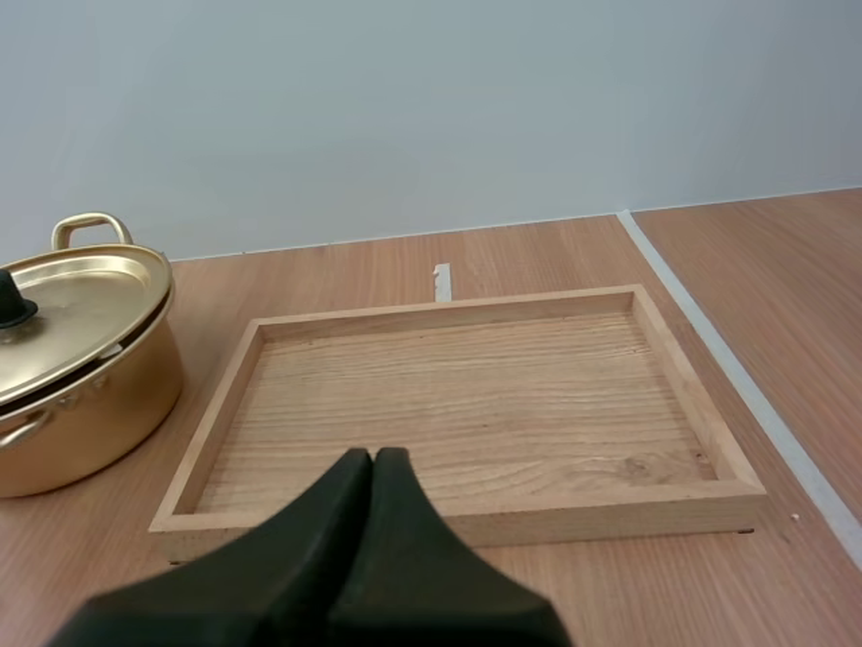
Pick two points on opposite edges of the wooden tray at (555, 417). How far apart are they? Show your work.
Physical size ≈ 25.8 cm
Edges: (192, 438), (713, 406)
Size in the image = √((713 - 192)² + (438 - 406)²) = 522 px
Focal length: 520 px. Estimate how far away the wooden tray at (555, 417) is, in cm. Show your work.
Depth = focal length × physical size / size in the image = 520 × 25.8 / 522 = 25.7 cm
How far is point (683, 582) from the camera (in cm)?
20.4
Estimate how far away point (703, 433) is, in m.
0.241
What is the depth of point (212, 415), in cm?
28.1
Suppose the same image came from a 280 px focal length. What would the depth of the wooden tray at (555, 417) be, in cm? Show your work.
Depth = focal length × physical size / size in the image = 280 × 25.8 / 522 = 13.8 cm
